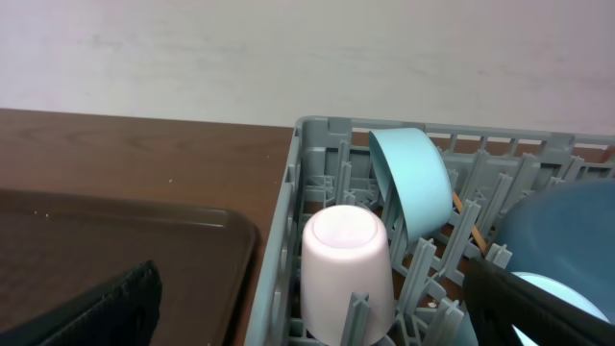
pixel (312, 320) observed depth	224 mm
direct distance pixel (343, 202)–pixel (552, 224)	208 mm
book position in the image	not in the image
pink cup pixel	(348, 269)
